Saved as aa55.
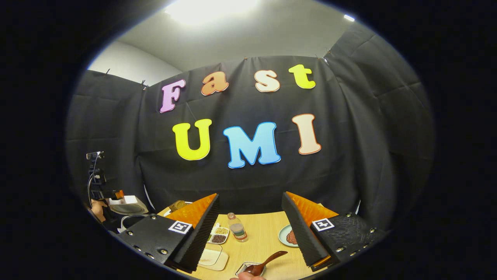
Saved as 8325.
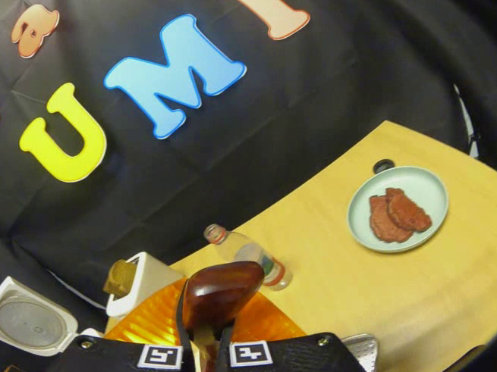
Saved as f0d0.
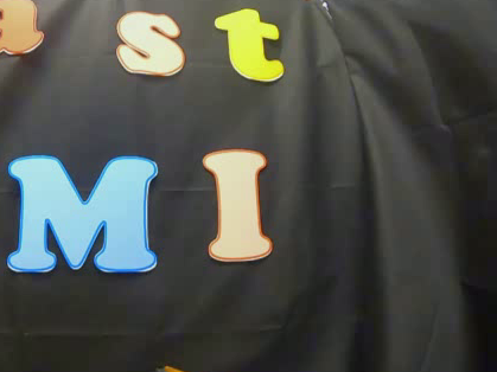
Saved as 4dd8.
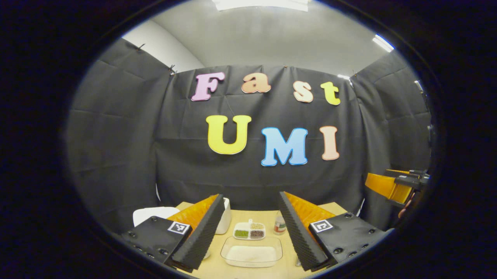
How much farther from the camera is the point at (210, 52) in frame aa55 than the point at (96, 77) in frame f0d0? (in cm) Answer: 80.6 centimetres
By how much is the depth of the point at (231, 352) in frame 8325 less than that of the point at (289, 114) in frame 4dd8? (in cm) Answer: 70.1 centimetres
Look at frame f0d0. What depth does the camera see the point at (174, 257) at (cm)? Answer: around 86.8 centimetres
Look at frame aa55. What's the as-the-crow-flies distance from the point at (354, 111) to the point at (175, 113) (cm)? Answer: around 138.3 centimetres
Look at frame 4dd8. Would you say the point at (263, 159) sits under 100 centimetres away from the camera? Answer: yes
